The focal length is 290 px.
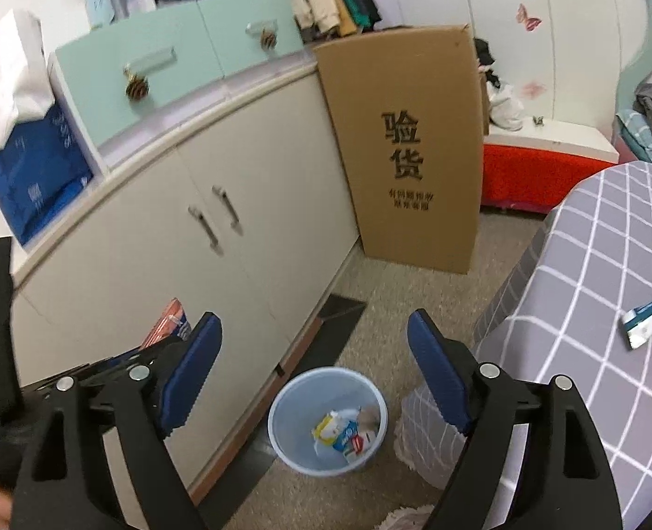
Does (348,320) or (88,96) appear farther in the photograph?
(348,320)

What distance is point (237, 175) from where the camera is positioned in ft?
1.911

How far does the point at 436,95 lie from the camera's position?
0.601 meters

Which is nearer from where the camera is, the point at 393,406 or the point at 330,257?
the point at 393,406

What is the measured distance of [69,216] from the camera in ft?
0.985

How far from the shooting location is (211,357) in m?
0.099

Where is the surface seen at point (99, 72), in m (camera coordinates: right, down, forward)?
(-0.431, -0.353, 0.317)

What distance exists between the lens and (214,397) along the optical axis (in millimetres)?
643

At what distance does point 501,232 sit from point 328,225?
77.1 centimetres

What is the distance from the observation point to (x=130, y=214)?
395 millimetres

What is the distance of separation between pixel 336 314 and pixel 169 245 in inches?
26.71

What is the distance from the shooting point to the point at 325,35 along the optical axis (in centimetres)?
79.6

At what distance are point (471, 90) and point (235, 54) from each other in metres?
0.615

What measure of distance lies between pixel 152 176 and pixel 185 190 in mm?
77

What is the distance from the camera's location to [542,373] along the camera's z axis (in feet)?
0.329

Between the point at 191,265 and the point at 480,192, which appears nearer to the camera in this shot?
the point at 191,265

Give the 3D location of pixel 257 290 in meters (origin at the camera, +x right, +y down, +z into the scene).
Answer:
(-0.175, 0.066, 0.718)

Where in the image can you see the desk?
(591, 277)
